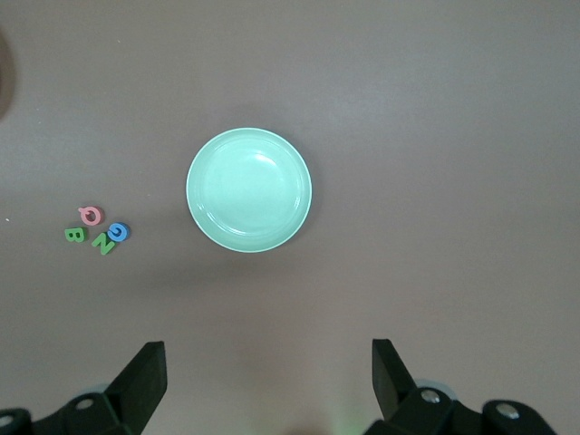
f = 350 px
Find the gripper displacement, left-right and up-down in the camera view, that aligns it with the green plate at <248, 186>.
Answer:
2.2 in left, then 2.6 in up
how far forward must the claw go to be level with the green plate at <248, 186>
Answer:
16.6 in
